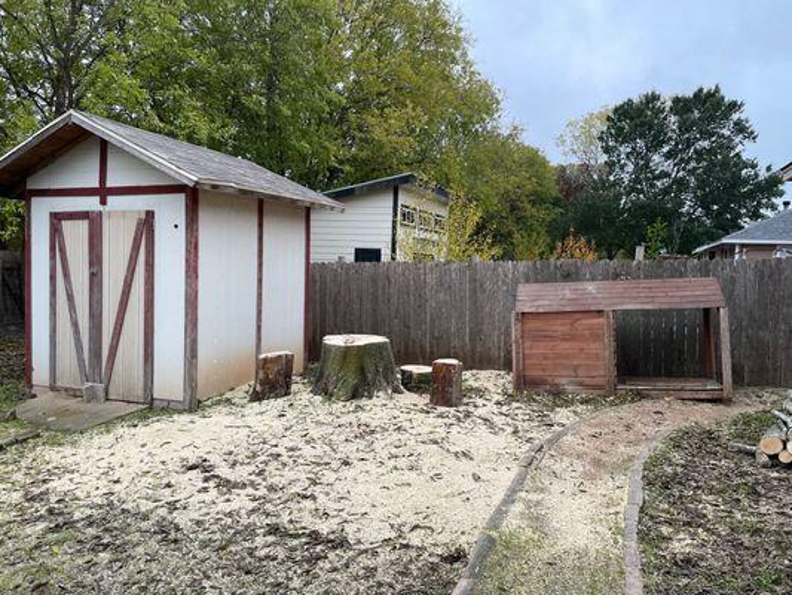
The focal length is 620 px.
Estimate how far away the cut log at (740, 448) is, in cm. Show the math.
Edge pixels: (728, 445), (756, 451)
Actual size ~ 25.6 cm
Size in pixels = sqrt((756 - 728)**2 + (451 - 445)**2) = 29 px
Distance = focal length * actual size / size in pixels = 620 * 25.6 / 29 = 547.3 cm
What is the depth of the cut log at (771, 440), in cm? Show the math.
Edge pixels: (771, 427), (771, 455)
Actual size ~ 24.1 cm
Size in pixels = 455 - 427 = 28 px
Distance = focal length * actual size / size in pixels = 620 * 24.1 / 28 = 533.6 cm
